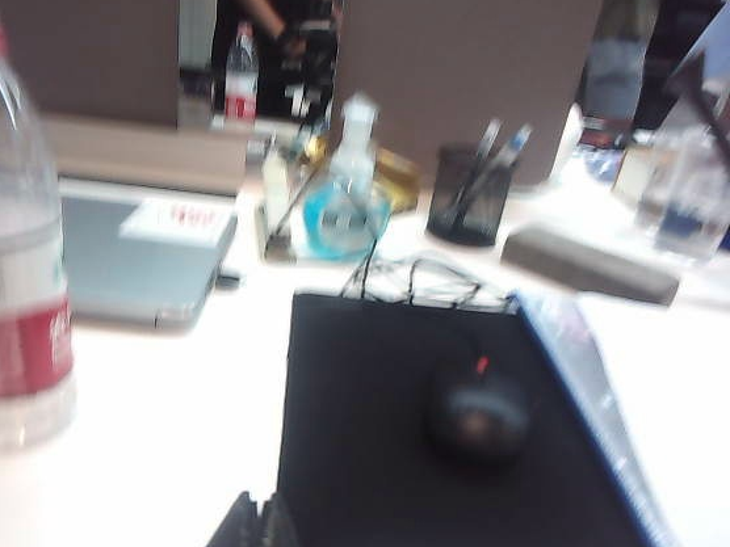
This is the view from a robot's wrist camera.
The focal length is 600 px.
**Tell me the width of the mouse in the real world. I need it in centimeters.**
The mouse: about 5.9 centimetres.

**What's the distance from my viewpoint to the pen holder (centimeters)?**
About 66.7 centimetres from the camera.

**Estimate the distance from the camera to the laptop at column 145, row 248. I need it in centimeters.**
Roughly 52.5 centimetres.

